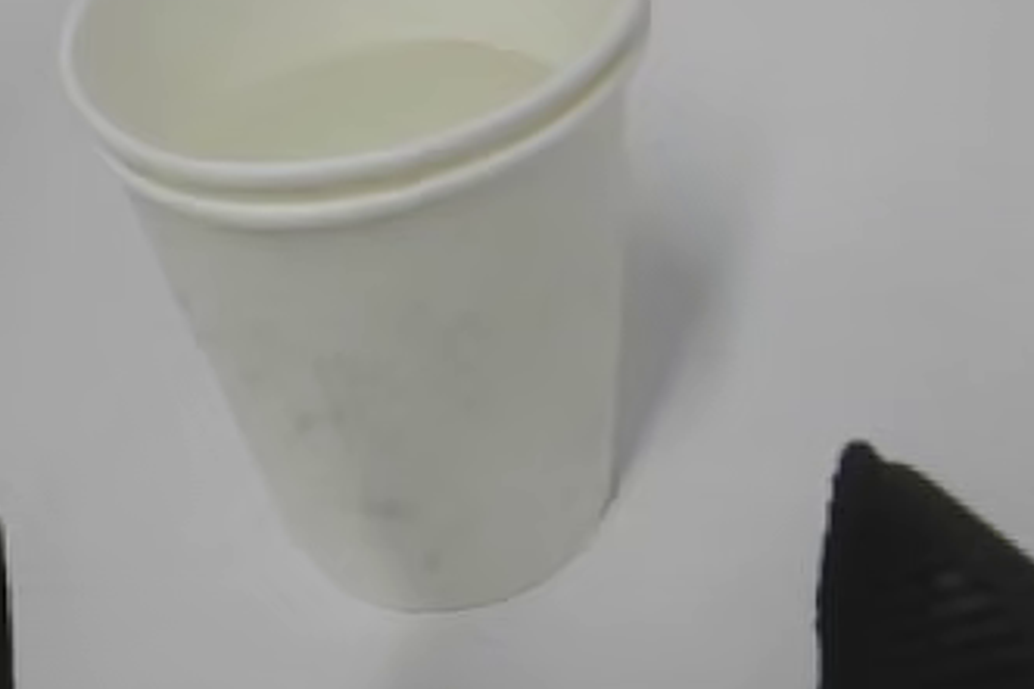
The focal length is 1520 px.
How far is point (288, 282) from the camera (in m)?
0.176
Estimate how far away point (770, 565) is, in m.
0.224
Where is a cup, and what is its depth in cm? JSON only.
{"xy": [378, 222], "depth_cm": 16.9}
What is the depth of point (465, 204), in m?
0.172
